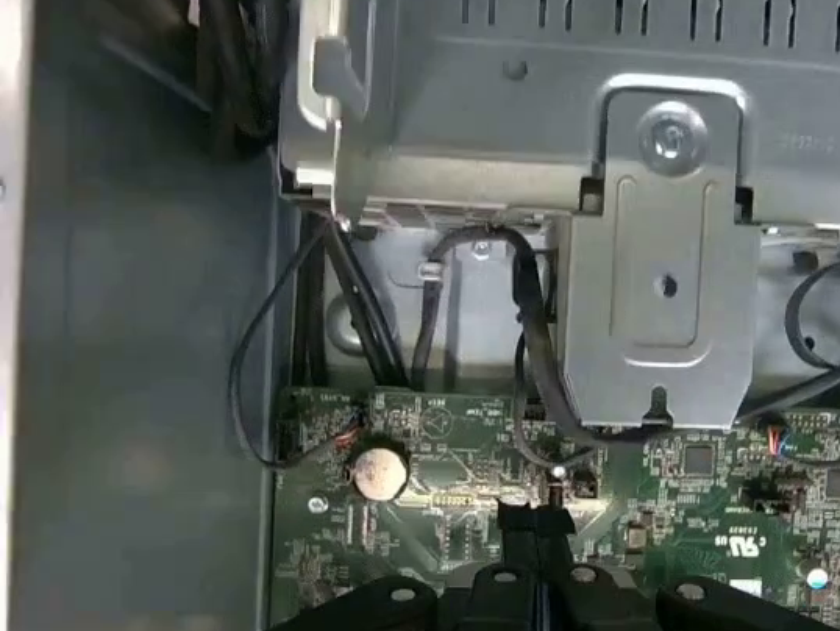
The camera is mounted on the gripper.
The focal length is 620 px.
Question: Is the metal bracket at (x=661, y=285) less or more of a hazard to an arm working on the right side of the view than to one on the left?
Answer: more

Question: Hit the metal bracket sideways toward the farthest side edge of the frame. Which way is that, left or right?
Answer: left

